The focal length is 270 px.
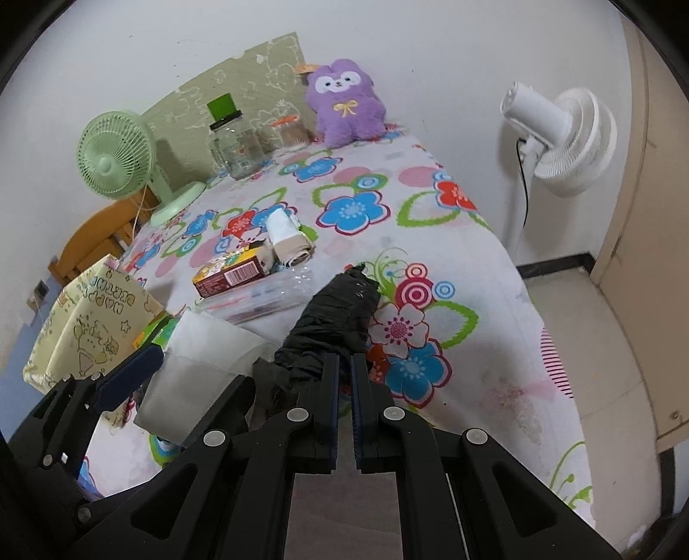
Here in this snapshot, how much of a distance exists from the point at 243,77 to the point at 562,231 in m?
1.17

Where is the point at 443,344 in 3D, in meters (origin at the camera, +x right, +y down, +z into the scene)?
(0.062, 0.030, 0.153)

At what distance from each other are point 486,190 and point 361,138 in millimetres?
443

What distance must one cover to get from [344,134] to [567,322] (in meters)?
1.07

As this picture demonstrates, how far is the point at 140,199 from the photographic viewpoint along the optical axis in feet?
1.92

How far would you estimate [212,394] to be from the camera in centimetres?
13.1

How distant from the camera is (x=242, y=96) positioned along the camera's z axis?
1.512ft

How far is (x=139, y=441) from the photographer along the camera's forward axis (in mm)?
157

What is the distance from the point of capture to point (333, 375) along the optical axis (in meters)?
0.10

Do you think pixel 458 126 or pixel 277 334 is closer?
pixel 277 334

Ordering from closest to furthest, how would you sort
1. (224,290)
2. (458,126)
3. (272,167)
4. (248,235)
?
(224,290)
(248,235)
(272,167)
(458,126)

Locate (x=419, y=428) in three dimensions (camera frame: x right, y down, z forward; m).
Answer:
(0.023, 0.040, 0.071)

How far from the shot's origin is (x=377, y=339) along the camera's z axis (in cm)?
16.8

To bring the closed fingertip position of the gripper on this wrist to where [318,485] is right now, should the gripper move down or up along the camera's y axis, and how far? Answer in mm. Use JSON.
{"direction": "down", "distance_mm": 67}

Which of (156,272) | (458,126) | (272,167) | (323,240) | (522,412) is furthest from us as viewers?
(458,126)

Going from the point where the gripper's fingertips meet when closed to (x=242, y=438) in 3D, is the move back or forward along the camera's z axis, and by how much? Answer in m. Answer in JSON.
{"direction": "back", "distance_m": 0.060}

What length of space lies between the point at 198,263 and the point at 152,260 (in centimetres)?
16.6

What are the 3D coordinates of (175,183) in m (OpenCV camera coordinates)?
(-0.483, -0.324, 0.610)

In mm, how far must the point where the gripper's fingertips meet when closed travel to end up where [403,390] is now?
41

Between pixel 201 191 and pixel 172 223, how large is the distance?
0.12 metres

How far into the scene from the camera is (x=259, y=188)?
0.41 meters

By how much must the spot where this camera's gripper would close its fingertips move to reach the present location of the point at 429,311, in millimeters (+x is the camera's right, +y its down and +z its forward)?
(57, -26, 42)

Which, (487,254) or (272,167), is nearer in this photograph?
(487,254)

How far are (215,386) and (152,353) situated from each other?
45 mm

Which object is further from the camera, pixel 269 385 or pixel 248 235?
pixel 248 235

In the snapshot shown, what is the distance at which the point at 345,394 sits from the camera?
5.83 inches

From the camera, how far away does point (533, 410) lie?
0.357 ft
